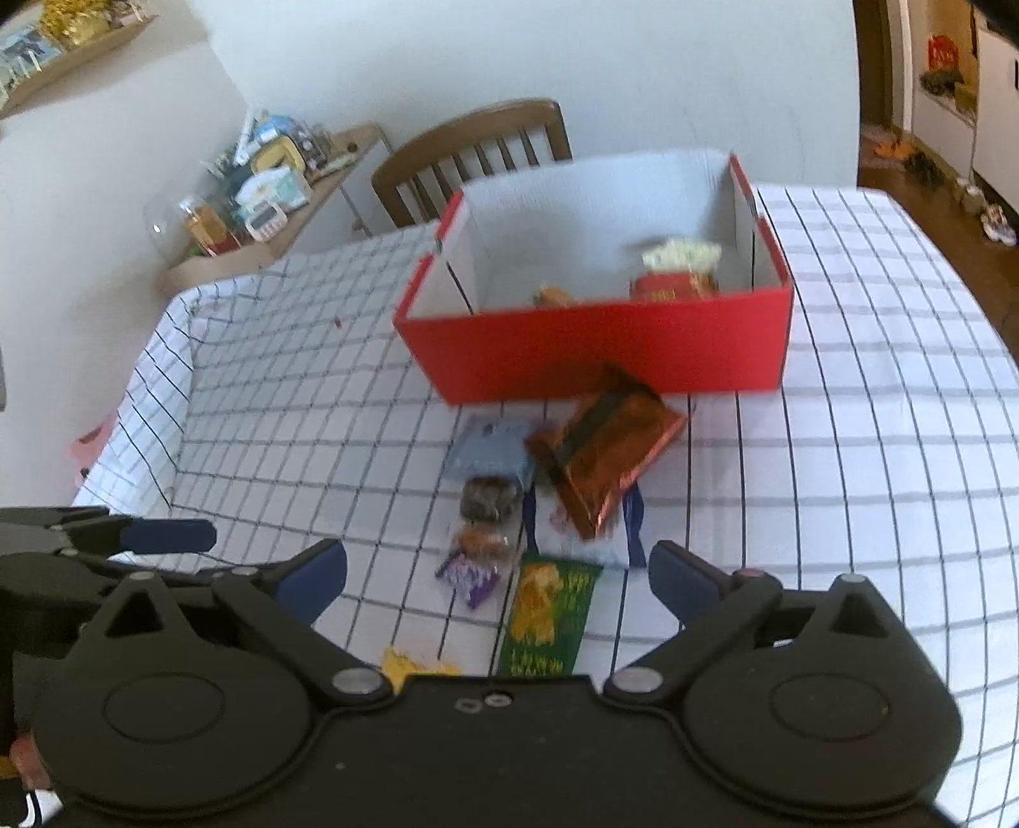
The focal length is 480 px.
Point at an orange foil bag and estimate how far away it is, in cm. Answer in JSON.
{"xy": [621, 427], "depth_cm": 28.2}
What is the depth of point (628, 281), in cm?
43.7
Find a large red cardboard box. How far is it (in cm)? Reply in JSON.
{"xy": [574, 228], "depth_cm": 45.9}
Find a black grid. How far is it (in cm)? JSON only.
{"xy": [879, 467], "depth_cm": 25.7}
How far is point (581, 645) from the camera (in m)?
0.270
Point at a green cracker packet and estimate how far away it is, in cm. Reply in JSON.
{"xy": [546, 625], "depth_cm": 26.5}
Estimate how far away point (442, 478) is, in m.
0.377
